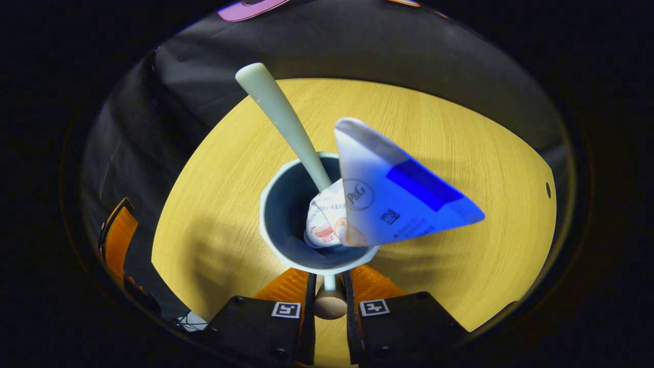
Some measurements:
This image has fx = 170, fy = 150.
Report the depth difference of the desktop located at column 460, row 153 with respect to the toothbrush located at column 278, row 115. Roughly is fine. Tell me briefly.

Something like 16 centimeters.

Tell me whether the point at column 238, row 191 is closer to the camera than the point at column 311, row 150. (Y/N)

N

Distance of the point at column 188, row 210 from the lens? Roughly is fine. Tell me briefly.

27 centimeters.

